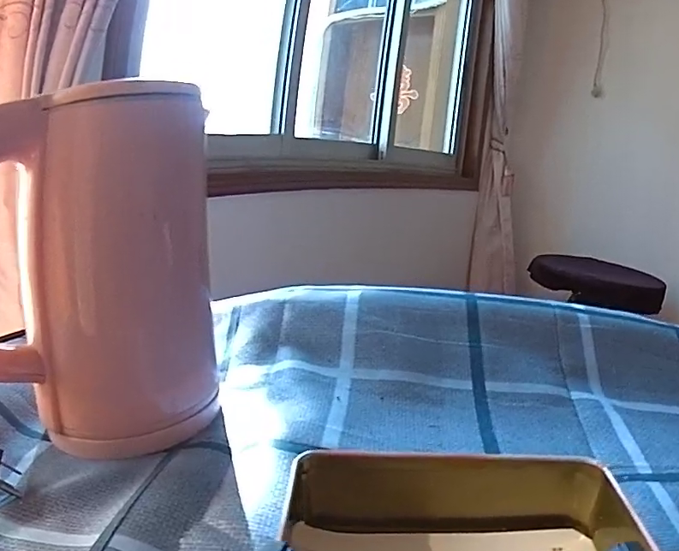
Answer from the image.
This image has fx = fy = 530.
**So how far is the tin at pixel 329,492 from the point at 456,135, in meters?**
2.28 m

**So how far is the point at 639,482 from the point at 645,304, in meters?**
1.91 m

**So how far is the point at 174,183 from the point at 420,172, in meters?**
1.82 m

